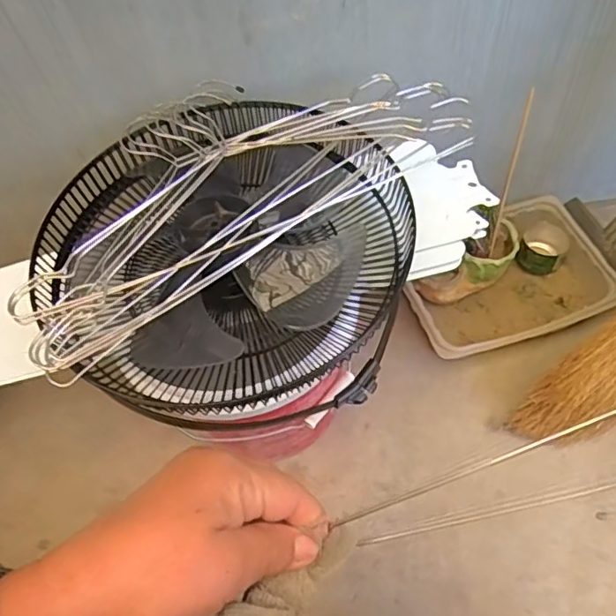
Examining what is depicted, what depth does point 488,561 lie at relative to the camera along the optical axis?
66.3 centimetres

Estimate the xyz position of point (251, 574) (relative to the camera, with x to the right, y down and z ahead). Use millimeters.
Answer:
(-26, 119, 251)

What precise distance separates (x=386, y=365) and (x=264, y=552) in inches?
21.99

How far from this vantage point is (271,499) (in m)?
0.27

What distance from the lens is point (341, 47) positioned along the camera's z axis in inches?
24.08

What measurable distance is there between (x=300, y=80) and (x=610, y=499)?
2.064ft

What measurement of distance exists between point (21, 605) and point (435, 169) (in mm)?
553

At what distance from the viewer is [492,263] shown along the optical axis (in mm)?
803

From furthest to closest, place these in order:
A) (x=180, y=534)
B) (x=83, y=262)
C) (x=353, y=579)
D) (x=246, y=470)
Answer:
(x=353, y=579) → (x=83, y=262) → (x=246, y=470) → (x=180, y=534)

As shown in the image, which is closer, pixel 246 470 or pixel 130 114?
pixel 246 470

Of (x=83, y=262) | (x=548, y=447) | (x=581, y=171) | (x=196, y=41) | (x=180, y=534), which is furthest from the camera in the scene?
(x=581, y=171)

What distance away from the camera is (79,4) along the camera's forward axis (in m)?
0.53

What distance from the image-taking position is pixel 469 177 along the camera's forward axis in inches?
24.52

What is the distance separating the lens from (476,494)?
704 mm

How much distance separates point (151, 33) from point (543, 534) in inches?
27.93

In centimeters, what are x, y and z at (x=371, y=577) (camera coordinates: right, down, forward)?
(7.5, 31.9, 66.1)

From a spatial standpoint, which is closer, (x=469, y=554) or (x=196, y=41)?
(x=196, y=41)

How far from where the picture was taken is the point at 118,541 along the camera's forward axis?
0.23 m

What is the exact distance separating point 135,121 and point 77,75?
0.07 metres

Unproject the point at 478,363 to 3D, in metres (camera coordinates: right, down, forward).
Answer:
(0.242, 0.078, 0.793)

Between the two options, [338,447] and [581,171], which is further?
[581,171]

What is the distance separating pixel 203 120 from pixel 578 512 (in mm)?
639

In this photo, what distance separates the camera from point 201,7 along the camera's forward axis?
55.0 centimetres
